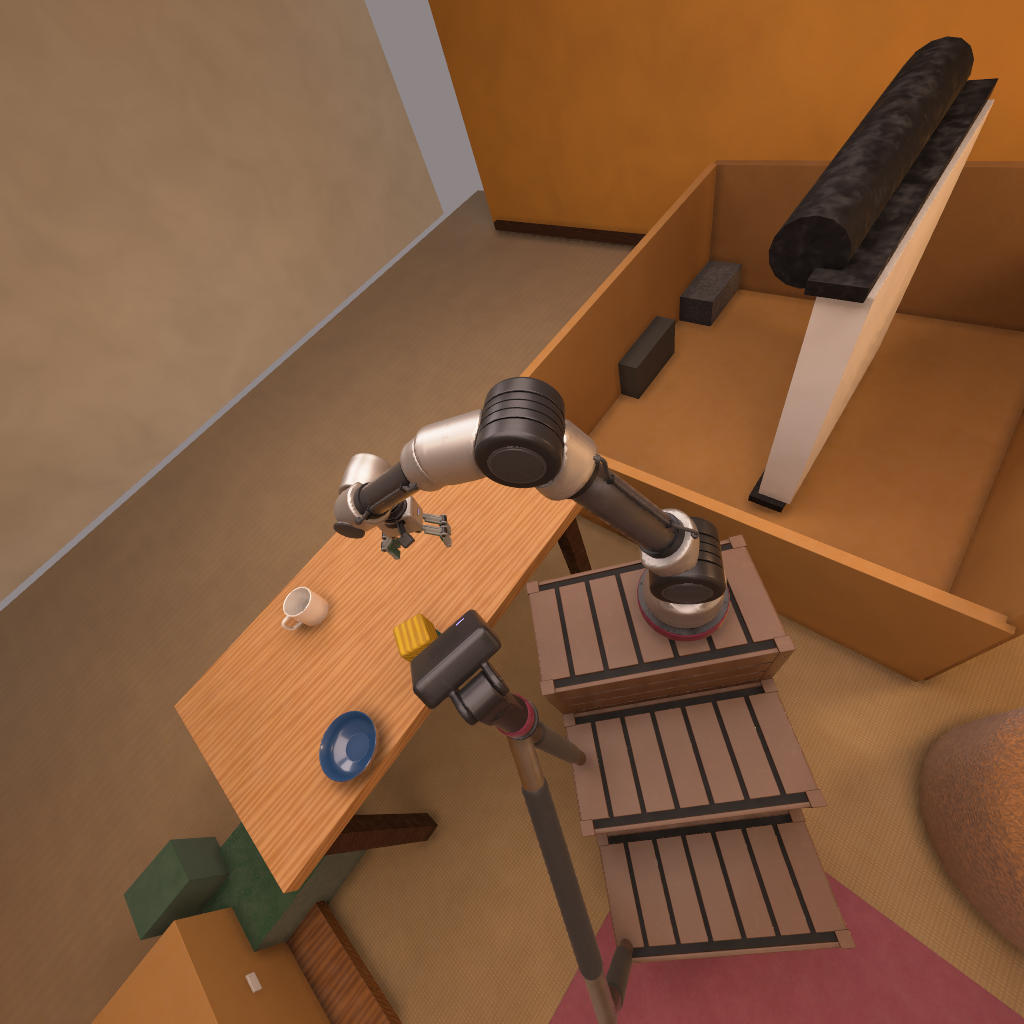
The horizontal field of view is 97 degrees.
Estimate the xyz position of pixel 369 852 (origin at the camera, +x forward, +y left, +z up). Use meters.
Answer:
(1.647, 0.518, -1.237)

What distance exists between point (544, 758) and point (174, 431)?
3.533 m

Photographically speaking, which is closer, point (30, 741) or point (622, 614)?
point (622, 614)

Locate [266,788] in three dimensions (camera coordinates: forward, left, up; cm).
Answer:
(111.9, 60.6, -68.3)

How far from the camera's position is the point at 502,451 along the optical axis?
52.3 centimetres

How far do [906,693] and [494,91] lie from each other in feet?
12.907

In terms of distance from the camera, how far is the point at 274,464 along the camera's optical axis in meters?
3.013

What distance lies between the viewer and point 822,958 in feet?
3.985

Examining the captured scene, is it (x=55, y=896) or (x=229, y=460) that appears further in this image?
(x=229, y=460)

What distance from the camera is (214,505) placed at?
295.8 cm

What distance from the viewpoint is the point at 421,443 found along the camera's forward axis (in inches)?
23.23

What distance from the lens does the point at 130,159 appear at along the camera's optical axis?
2681 mm

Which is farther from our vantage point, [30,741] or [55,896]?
[30,741]

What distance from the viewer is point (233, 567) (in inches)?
102.71

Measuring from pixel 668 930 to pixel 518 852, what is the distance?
0.619 metres

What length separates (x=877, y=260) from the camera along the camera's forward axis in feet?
3.501

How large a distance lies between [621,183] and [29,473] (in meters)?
4.240

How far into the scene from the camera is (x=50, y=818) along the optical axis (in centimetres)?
207.7

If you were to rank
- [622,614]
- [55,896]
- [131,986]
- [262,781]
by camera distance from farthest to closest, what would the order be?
[55,896] > [131,986] > [262,781] > [622,614]

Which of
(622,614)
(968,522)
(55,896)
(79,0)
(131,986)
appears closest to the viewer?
(622,614)

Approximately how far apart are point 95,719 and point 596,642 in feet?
9.085

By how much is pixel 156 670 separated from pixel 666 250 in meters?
3.333

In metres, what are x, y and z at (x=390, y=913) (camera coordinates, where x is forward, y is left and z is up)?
(1.532, 0.411, -1.357)
